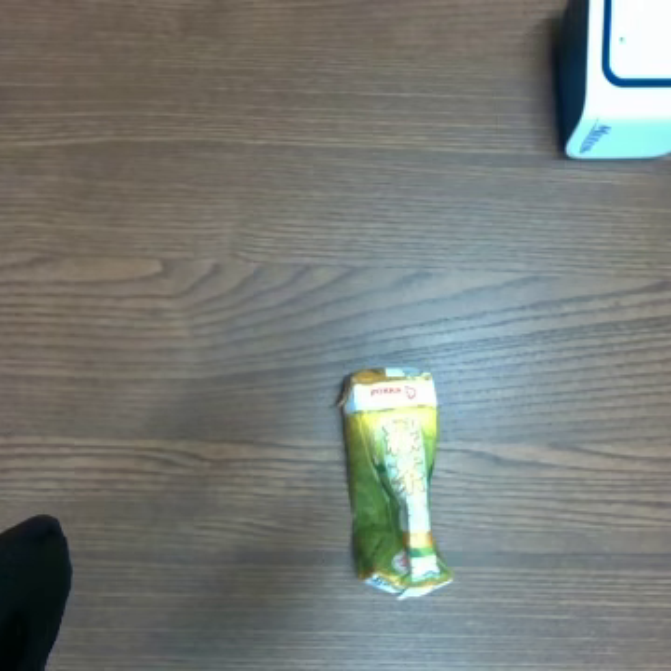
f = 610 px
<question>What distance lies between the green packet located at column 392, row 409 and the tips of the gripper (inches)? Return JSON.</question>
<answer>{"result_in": 10.9}</answer>
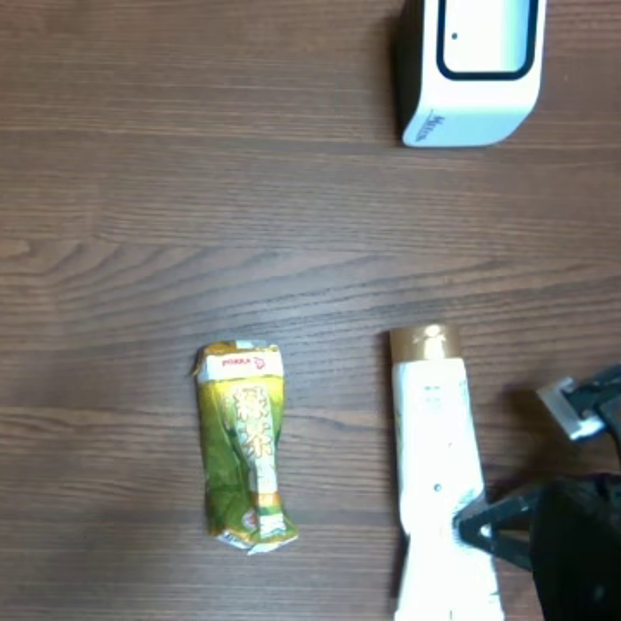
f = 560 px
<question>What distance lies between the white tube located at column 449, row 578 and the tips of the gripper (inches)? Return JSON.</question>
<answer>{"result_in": 13.9}</answer>
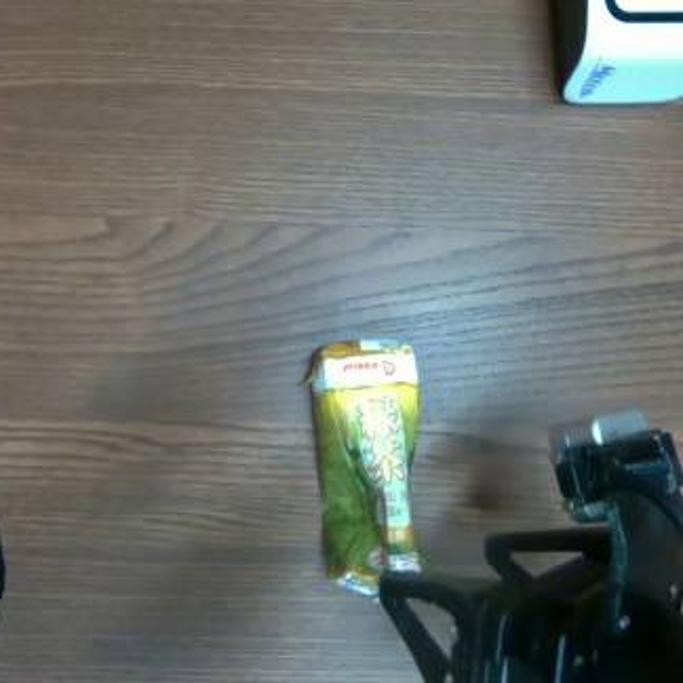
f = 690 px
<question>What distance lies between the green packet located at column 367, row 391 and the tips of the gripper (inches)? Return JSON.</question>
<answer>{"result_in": 10.8}</answer>
